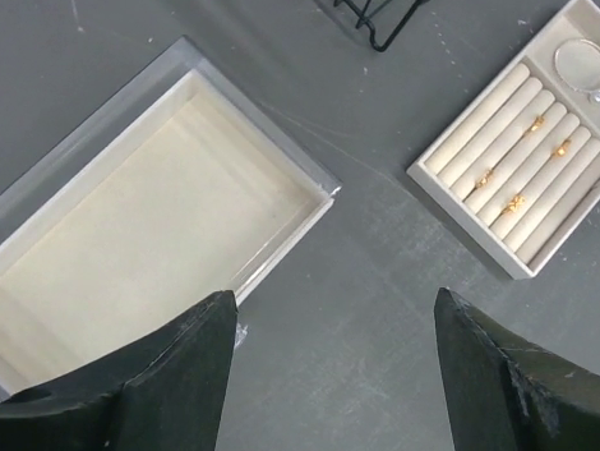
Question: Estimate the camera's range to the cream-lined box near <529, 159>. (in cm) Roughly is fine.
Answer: 43

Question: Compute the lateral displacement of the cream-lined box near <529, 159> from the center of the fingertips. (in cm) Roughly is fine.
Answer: right 17

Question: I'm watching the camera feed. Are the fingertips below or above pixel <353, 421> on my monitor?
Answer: above

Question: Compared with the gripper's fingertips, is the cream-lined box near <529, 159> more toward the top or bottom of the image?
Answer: top

